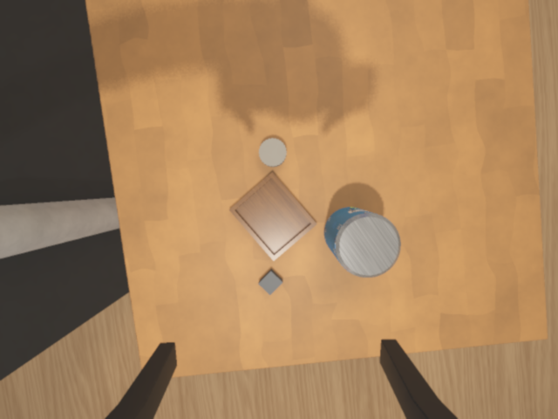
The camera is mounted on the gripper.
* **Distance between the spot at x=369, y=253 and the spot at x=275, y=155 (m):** 0.182
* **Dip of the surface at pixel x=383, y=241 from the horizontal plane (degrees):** 0
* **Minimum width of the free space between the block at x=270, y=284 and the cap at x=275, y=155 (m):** 0.148
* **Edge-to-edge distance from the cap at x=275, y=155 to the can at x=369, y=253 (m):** 0.102
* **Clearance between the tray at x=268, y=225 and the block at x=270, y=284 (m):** 0.014
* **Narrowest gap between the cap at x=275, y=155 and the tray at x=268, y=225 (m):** 0.007
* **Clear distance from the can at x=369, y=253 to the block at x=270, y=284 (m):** 0.082
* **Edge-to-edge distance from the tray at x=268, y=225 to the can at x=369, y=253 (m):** 0.012
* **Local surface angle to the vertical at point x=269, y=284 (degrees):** 90
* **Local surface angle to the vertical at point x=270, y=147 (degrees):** 90
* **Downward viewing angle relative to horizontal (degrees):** 86
